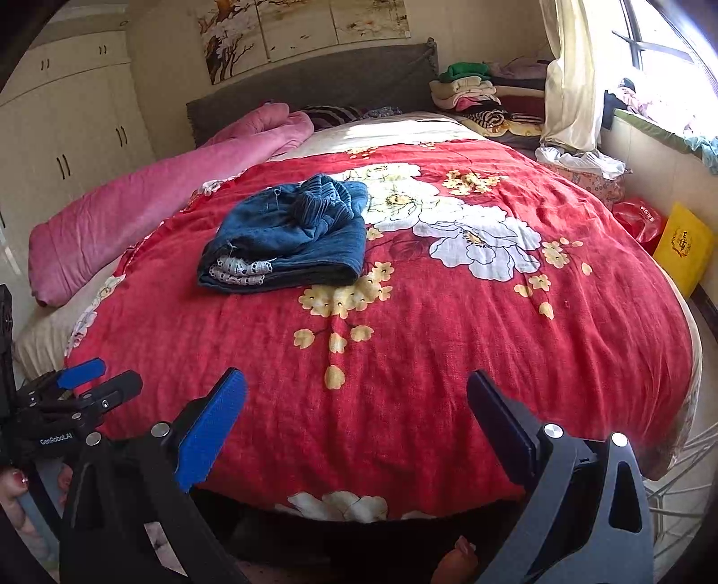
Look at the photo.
The distance from the camera to the spot at column 386, row 370 is 7.2 in.
Measured from the camera, the spot at column 193, row 316 is 10.1 in away.
As far as I can tell, the spot at column 475, row 162 is 18.4 in from the camera.
Going straight from the spot at column 126, row 318 to the spot at column 275, row 504 covers 12.2 in.
Comparing how far the spot at column 295, row 373 and the spot at column 126, row 318 are from the camera, the farther is the spot at column 126, row 318.
Taking depth into account, the spot at column 386, row 370 and the spot at column 193, row 316 are 8.3 in apart.
The estimated depth of the spot at column 275, row 504 from the camera is 6.2 in.
